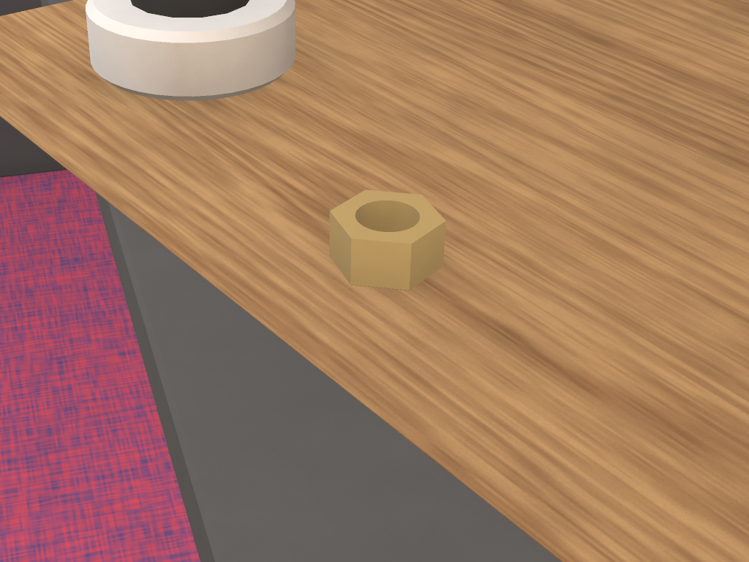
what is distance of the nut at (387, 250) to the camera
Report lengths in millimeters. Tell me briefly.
Depth: 478 mm.
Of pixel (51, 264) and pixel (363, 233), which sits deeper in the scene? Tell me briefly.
Pixel (51, 264) is further.
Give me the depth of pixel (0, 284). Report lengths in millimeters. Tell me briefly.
1797 mm.
